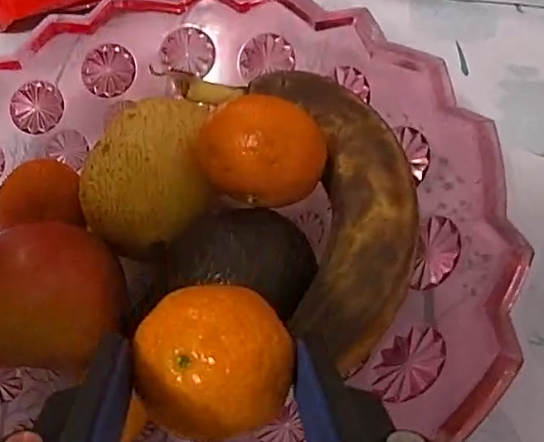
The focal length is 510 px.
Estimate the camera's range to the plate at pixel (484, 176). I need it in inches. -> Maybe 6.9 in.
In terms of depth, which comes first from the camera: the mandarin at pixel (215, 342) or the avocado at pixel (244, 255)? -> That would be the mandarin.
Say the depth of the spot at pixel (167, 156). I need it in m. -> Roughly 0.187 m.
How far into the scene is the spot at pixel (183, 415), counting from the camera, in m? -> Its depth is about 0.107 m.
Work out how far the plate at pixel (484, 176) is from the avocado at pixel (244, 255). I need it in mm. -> Just about 93 mm.
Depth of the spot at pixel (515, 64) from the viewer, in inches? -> I'd estimate 11.5 in.
